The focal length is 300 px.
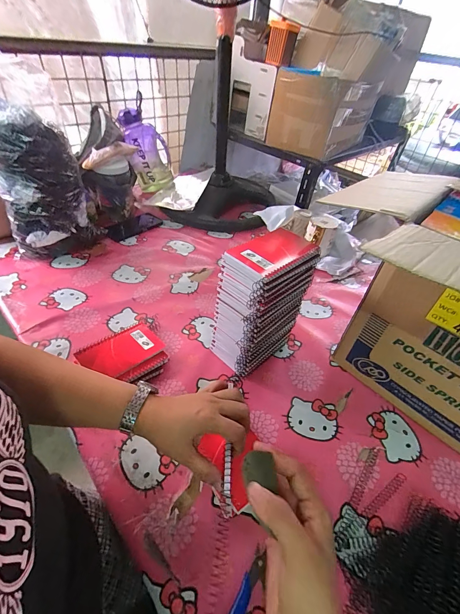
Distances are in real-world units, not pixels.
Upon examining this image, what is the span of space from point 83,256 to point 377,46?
1032 mm

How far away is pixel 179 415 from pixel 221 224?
0.672 m

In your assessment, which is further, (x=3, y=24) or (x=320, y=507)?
(x=3, y=24)

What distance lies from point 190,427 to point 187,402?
0.093 ft

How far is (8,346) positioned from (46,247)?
0.437 m

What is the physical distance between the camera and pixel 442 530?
366 millimetres

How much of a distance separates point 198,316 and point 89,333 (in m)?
0.218

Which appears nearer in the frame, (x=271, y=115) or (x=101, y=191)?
(x=101, y=191)

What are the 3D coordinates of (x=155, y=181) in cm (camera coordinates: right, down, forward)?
(-25.5, -42.9, 102.0)

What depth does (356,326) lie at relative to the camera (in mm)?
503

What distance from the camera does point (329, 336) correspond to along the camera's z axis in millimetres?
629

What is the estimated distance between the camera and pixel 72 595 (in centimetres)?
39.8

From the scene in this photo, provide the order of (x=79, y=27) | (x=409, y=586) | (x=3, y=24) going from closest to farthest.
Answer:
(x=409, y=586) → (x=3, y=24) → (x=79, y=27)

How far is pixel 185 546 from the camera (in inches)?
13.97

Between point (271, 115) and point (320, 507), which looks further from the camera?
point (271, 115)

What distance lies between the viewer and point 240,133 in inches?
45.20

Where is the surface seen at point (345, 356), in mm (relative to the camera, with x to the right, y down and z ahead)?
(211, 92, 550)

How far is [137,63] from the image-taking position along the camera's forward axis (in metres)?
0.927

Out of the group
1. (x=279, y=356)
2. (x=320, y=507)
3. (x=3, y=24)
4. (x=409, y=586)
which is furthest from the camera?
(x=3, y=24)

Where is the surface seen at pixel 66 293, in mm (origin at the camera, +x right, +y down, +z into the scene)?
(-358, -31, 655)

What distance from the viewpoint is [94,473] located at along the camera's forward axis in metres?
0.406

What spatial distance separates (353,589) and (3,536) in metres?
0.362

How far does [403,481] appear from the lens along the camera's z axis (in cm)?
42.2
